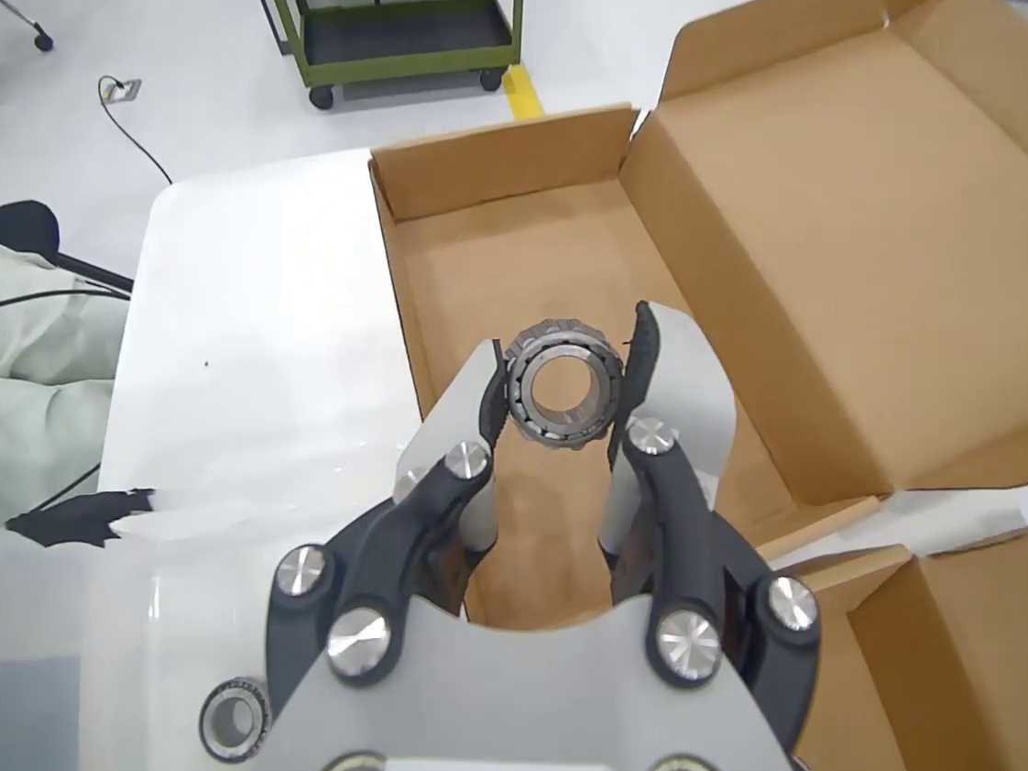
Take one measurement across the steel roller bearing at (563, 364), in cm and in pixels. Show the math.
Actual span ~ 3.5 cm
Opposite edges: (563, 320), (563, 447)
Span in the image = 447 - 320 = 127 px
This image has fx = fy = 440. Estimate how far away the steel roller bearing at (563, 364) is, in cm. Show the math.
Distance from the camera = focal length * actual span / span in the image = 440 * 3.5 / 127 = 12.1 cm
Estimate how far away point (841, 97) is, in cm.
30.0
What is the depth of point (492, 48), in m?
1.253
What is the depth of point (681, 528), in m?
0.070
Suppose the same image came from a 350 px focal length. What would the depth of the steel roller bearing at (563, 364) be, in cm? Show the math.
Distance from the camera = focal length * actual span / span in the image = 350 * 3.5 / 127 = 9.6 cm
